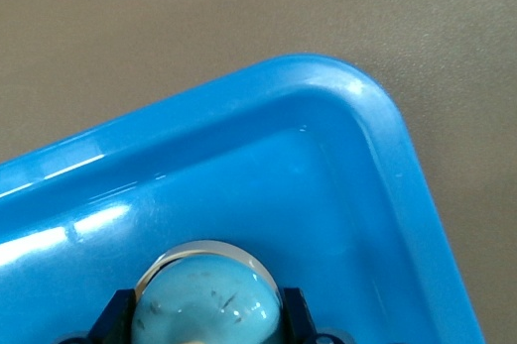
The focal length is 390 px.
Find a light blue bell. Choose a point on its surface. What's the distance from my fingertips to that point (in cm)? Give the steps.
Where the fingertips would meet: at (208, 304), depth ≈ 16.4 cm
Light blue bell: at (211, 308), depth ≈ 12.9 cm
Forward = object depth - fingertip depth = 12.9 - 16.4 = -3.5 cm
Right of the fingertips ≈ 0.3 cm
Down from the fingertips ≈ -1.1 cm
Straight-line distance = sqrt(forward^2 + right^2 + down^2) = sqrt((-3.5)^2 + 0.3^2 + (-1.1)^2) = 3.7 cm
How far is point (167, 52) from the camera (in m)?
0.166
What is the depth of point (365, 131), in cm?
12.7
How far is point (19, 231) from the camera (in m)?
0.171
